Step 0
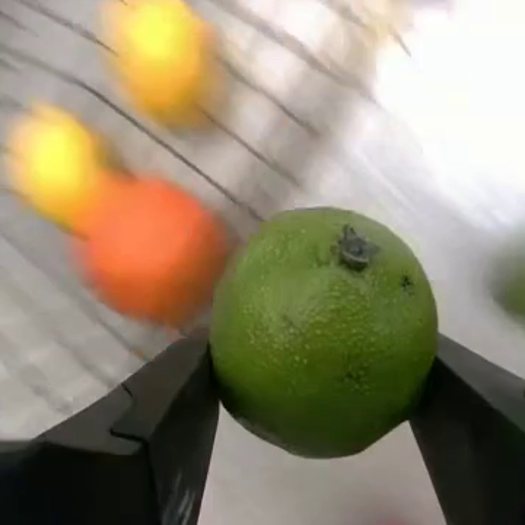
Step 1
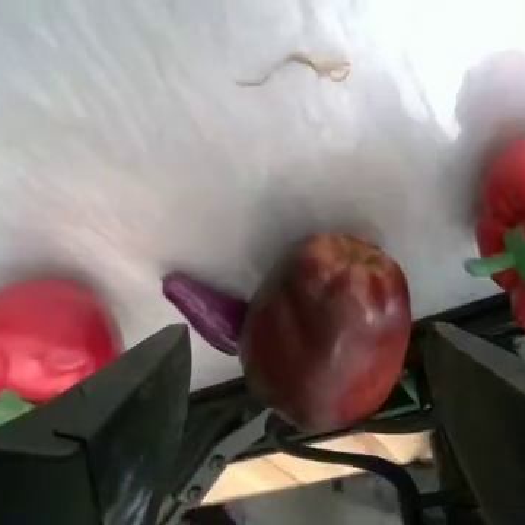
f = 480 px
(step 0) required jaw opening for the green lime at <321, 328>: 42 mm
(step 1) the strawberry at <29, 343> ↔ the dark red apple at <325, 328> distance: 112 mm
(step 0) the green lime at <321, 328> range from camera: 78 mm
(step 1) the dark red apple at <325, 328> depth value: 162 mm
